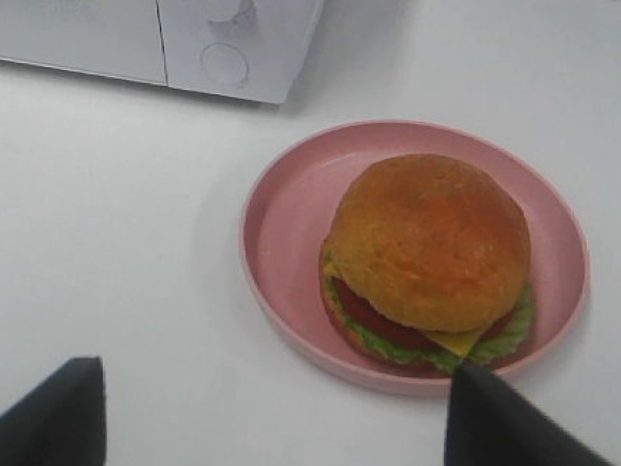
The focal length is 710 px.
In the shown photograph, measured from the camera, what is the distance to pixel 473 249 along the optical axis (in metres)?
0.342

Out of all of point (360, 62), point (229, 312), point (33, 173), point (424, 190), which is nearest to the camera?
point (424, 190)

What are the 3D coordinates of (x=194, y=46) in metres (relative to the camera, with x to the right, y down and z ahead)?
(-0.082, -0.132, 0.504)

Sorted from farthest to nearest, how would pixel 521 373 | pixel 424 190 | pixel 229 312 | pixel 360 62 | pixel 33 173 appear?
1. pixel 360 62
2. pixel 33 173
3. pixel 229 312
4. pixel 424 190
5. pixel 521 373

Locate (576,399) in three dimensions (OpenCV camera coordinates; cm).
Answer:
(3.5, 2.2, 9.8)

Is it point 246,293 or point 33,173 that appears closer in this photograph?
point 246,293

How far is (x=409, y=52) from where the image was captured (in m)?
0.595

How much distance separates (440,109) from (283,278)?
0.675 feet

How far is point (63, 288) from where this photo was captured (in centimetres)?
42.1

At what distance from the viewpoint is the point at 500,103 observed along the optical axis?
551 mm

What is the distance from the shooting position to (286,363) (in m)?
0.392

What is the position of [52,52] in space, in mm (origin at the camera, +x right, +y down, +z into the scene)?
(-193, -135, 527)

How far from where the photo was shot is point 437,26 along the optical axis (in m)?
0.621

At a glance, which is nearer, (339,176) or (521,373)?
(521,373)

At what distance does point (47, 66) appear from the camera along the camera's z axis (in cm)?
54.0

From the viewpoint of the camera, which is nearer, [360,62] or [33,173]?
[33,173]

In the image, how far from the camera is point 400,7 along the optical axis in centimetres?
63.9

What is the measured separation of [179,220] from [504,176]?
0.707ft

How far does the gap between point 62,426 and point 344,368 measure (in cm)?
27.5

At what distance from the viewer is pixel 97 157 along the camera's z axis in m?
0.496

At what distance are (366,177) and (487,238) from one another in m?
0.072

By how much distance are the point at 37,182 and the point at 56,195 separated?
0.064 feet

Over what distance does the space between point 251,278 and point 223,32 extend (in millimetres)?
195
